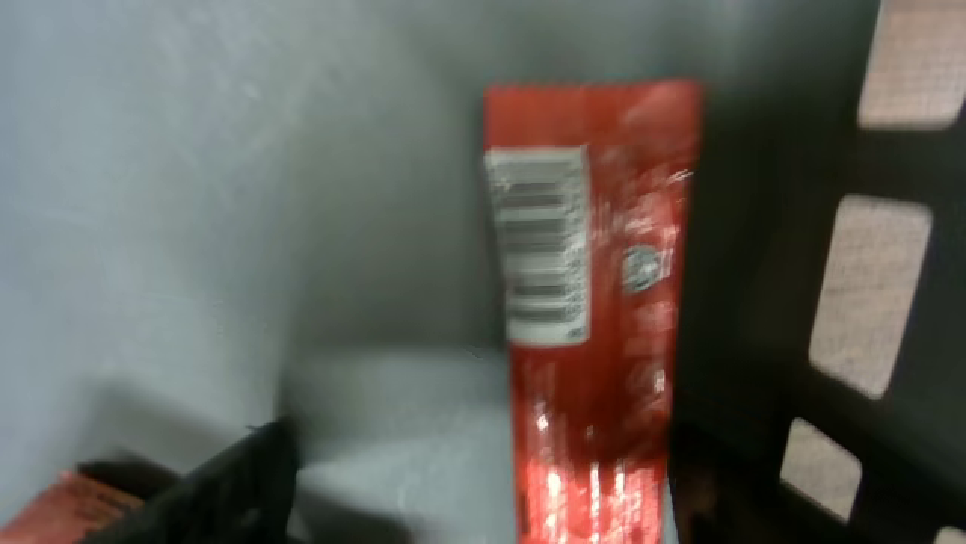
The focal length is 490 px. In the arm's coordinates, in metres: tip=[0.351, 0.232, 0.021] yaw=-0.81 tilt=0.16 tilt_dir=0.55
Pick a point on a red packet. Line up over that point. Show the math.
Red packet: at (592, 144)
Spot straight below the gripper: (478, 438)
Error right in the image ~ 0.016 m
Error up in the image ~ 0.057 m
Image right, in the arm's axes = (cos(yaw), sin(yaw)) = (cos(-0.81), sin(-0.81)) = (0.689, -0.724)
Image up, in the arm's axes = (-sin(yaw), cos(yaw)) = (0.724, 0.689)
Move = error right * image right + error up * image up = 0.016 * (0.689, -0.724) + 0.057 * (0.724, 0.689) = (0.052, 0.028) m
Target = tip + move = (0.351, 0.232) + (0.052, 0.028) = (0.403, 0.260) m
Length of the move = sqrt(0.052**2 + 0.028**2) = 0.059 m
Lined up already (within 0.02 m)? 0.059 >= 0.02, so no
